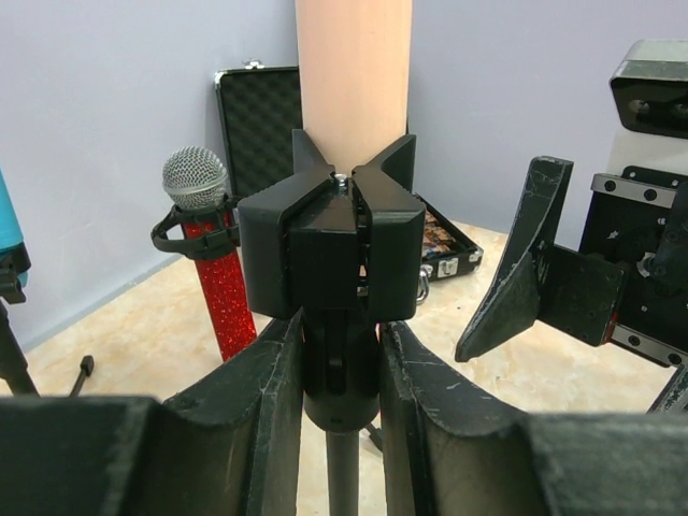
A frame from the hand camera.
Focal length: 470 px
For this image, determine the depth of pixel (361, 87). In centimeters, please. ~12.4 centimeters
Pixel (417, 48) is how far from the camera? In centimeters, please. ~74.2 centimeters
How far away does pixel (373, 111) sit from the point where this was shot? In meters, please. ~0.128 meters
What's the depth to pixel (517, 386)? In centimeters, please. ~47.4 centimeters
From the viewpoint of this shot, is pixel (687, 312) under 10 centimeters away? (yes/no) no
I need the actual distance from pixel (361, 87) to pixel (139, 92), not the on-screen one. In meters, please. ~0.552 meters
